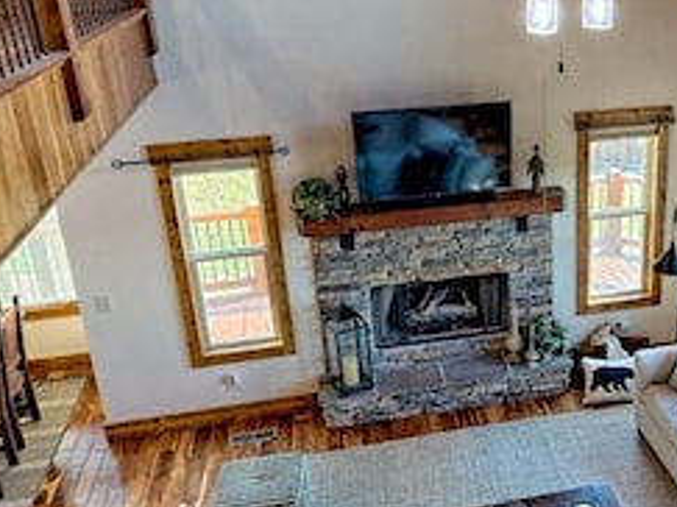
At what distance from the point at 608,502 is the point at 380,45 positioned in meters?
3.46

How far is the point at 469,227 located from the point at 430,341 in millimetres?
1039

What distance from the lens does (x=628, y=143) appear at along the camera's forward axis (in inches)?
243

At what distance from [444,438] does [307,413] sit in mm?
1194

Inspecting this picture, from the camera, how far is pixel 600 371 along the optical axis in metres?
6.13

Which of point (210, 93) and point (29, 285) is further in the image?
point (29, 285)

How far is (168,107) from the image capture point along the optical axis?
19.6 feet

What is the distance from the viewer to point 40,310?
770 centimetres

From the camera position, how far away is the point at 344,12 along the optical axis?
19.0 ft

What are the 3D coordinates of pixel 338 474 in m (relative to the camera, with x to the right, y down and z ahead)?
(0.05, 1.53, 5.85)

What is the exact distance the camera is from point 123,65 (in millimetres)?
4842

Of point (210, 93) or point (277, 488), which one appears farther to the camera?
point (210, 93)

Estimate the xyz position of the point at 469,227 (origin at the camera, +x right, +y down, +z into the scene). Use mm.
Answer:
(1030, -207, 6222)

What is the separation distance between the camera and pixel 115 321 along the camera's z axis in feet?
21.4

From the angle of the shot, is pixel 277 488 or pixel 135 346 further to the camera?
pixel 135 346

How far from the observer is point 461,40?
584 cm

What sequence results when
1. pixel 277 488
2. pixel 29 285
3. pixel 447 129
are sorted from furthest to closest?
pixel 29 285
pixel 447 129
pixel 277 488

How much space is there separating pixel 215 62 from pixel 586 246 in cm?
311

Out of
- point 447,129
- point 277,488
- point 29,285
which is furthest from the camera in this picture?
point 29,285

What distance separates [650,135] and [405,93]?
199cm

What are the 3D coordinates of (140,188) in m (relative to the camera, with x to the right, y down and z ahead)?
(-1.30, -0.47, 6.18)

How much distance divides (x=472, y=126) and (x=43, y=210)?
342 cm

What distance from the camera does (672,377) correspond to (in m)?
5.26
